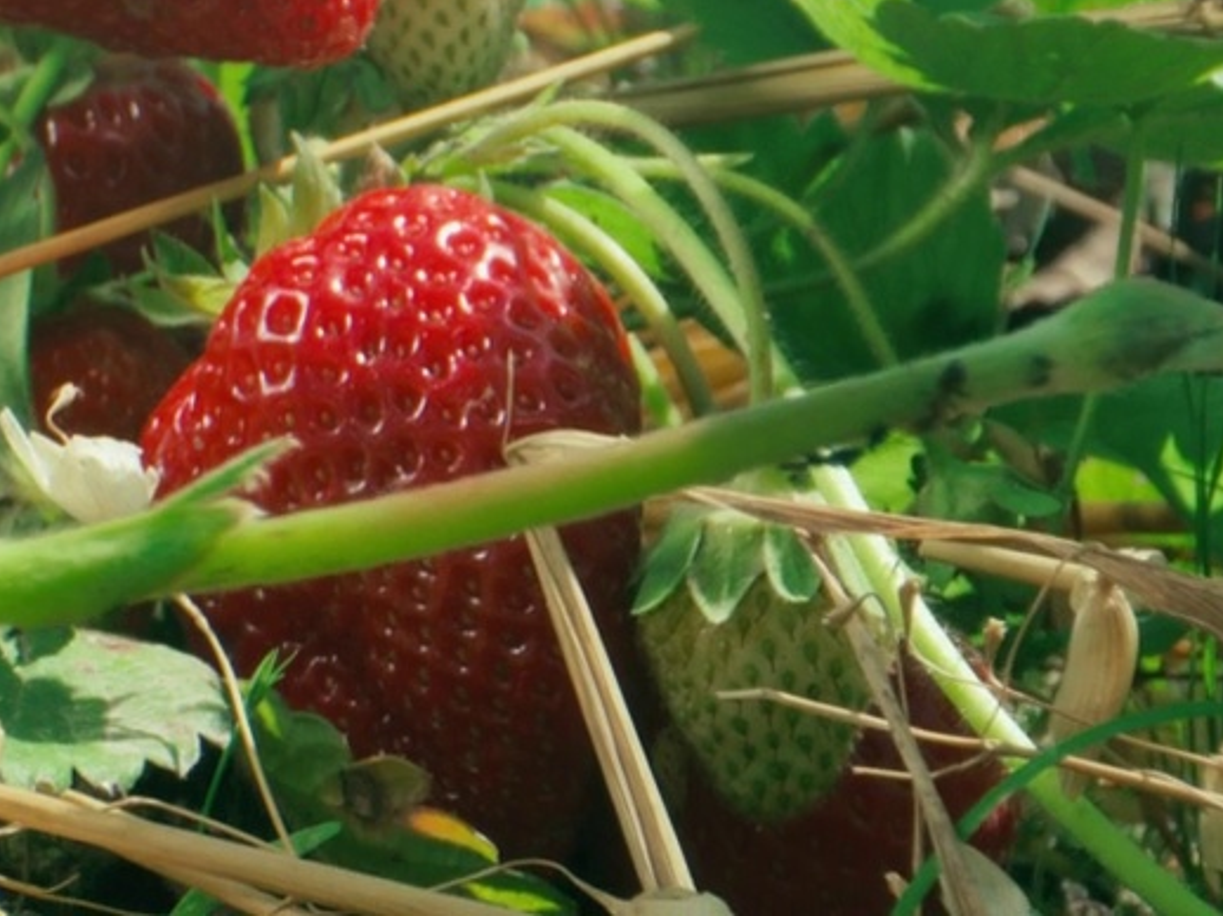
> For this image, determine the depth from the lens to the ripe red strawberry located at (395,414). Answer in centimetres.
26.2 centimetres
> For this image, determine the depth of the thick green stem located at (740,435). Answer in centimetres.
18.0 centimetres
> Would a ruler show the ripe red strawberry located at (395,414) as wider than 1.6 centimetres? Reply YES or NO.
YES
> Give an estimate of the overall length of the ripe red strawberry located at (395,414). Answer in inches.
1.8 inches
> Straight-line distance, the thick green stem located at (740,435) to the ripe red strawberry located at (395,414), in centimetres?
8.4 centimetres
